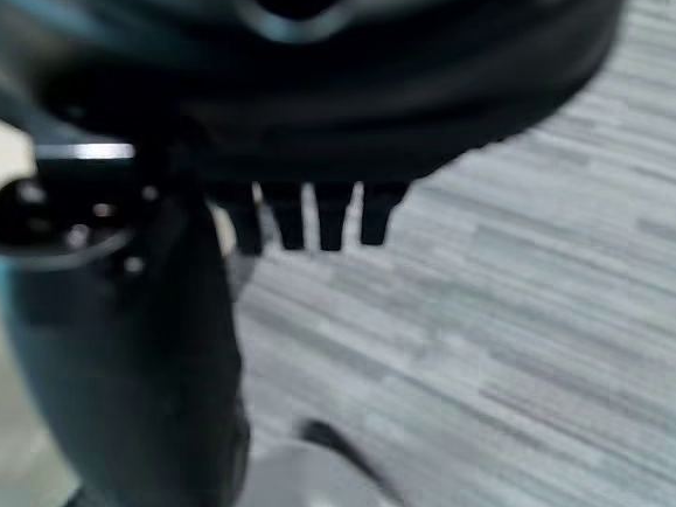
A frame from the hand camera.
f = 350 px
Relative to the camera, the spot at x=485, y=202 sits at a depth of seventy-one centimetres.
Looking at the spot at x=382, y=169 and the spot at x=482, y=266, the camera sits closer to the spot at x=382, y=169.
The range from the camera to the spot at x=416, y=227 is seventy centimetres.
